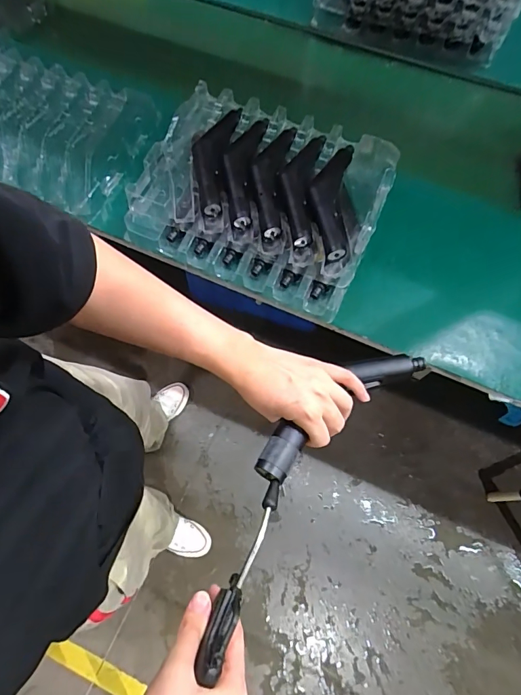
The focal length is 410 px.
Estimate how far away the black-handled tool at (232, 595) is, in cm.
34.3
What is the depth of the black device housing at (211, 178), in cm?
71.0
